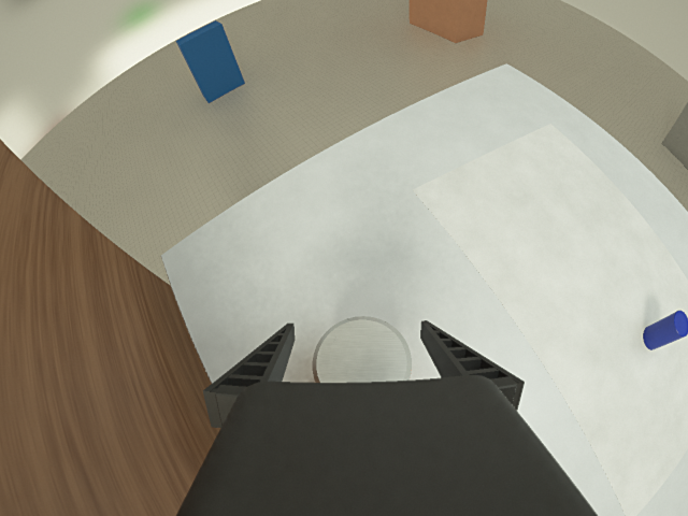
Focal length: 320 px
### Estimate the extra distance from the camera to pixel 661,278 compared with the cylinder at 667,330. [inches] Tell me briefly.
The gap is 2.8 in.

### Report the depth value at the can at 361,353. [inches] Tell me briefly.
About 9.0 in from the camera.

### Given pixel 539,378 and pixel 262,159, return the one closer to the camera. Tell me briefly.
Pixel 539,378 sits closer.

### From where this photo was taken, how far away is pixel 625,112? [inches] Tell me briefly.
That's 60.7 in.

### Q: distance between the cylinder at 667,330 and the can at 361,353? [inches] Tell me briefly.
Approximately 14.6 in.

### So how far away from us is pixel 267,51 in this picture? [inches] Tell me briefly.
Roughly 88.7 in.

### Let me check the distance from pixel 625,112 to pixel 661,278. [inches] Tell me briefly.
I'd say 90.1 in.

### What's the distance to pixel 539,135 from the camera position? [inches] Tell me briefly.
Approximately 17.7 in.

